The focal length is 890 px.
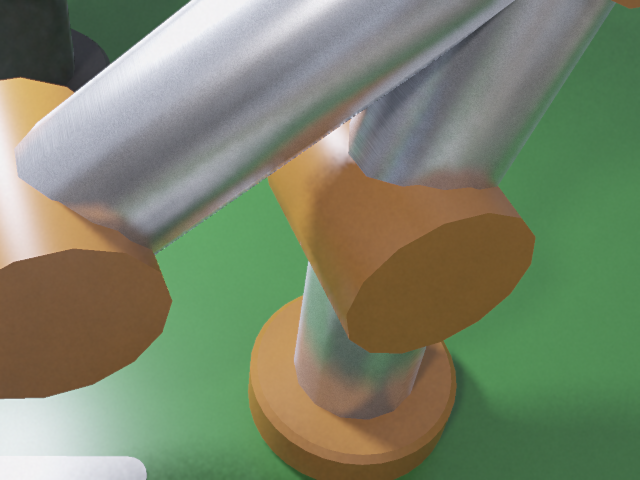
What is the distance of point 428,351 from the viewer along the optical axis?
21.53 inches

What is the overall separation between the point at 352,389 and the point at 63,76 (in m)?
0.345

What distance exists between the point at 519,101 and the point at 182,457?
0.297 metres

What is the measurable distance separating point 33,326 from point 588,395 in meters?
0.374

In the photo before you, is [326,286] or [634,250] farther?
[634,250]

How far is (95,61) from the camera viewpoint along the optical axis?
2.289 feet

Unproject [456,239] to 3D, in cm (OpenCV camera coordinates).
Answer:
(5.8, 0.0, 37.5)

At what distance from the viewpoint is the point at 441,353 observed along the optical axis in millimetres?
547

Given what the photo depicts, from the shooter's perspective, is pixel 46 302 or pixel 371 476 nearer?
pixel 46 302

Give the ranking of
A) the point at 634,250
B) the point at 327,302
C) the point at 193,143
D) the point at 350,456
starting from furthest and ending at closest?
the point at 634,250 > the point at 350,456 > the point at 327,302 > the point at 193,143

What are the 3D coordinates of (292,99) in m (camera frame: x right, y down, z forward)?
(-0.010, -0.051, 0.323)

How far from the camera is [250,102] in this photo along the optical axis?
32.2cm

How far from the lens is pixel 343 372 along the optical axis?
0.478 m

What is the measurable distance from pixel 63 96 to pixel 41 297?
4.01 inches

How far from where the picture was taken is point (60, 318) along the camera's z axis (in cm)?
35.5

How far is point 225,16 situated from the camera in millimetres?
319

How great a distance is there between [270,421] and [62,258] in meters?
0.213

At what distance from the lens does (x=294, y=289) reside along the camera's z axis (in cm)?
61.3

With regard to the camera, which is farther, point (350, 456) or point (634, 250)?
point (634, 250)

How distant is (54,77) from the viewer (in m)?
0.660

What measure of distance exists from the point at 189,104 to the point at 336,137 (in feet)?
0.316

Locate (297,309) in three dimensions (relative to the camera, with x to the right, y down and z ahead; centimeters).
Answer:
(-1.4, 4.4, 55.8)

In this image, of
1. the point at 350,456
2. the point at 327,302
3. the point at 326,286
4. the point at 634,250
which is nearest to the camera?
the point at 326,286
